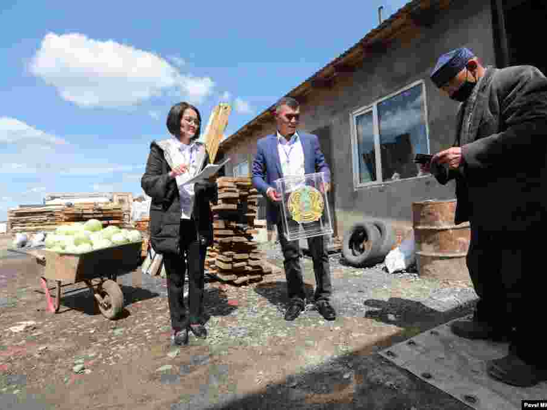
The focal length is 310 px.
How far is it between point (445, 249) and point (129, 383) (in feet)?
13.1

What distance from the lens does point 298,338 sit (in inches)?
110

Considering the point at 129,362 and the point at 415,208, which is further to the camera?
the point at 415,208

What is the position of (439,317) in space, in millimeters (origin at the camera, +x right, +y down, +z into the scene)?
(1653, 1115, 3053)

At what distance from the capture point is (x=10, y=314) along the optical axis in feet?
14.5

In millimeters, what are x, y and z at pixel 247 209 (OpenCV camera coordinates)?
(-430, 79, 5197)

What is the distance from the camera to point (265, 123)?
37.1 ft

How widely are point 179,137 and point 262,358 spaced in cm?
208

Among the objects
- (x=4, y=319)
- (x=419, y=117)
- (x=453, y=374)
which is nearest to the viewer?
(x=453, y=374)

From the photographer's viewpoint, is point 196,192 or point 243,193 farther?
point 243,193

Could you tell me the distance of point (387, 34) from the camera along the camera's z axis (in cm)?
589

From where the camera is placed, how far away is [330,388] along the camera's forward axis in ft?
6.63

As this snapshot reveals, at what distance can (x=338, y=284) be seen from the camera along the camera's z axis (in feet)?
14.9

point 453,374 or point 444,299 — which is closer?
point 453,374

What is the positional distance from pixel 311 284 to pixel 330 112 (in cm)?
505

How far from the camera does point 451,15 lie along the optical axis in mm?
5127

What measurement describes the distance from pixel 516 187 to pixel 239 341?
244cm

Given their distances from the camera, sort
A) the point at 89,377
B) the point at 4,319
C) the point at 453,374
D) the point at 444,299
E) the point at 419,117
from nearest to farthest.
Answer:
the point at 453,374 → the point at 89,377 → the point at 444,299 → the point at 4,319 → the point at 419,117

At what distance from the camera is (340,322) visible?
10.2 ft

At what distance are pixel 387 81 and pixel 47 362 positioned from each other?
6839 millimetres

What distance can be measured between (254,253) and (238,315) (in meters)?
1.64

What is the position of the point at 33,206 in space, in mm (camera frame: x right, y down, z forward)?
(-13045, 99, 17632)

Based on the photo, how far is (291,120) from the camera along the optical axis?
3.15 m
